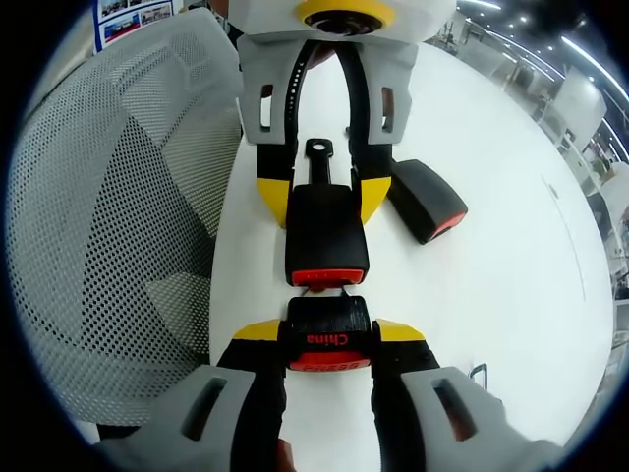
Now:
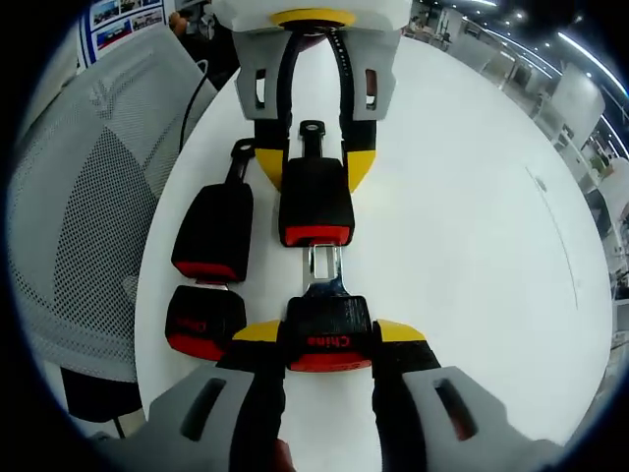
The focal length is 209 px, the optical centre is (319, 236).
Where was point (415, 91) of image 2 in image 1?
[447, 101]
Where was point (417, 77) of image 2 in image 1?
[445, 86]
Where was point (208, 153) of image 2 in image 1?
hidden
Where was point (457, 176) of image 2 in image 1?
[494, 185]
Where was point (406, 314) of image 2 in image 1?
[478, 301]
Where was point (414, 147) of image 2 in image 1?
[461, 157]
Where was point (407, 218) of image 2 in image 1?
[468, 221]
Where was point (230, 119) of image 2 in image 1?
hidden
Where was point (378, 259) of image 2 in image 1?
[456, 256]
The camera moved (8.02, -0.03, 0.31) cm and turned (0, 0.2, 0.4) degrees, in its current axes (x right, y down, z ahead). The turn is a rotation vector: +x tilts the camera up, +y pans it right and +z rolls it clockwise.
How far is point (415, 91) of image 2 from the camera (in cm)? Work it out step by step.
Match in image 1: (447, 101)
Lens distortion: too large to triangulate
Depth by eye: about 31.7 cm
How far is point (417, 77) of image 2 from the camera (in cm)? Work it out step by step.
Match in image 1: (445, 86)
Lens distortion: too large to triangulate
Depth by eye: about 35.3 cm
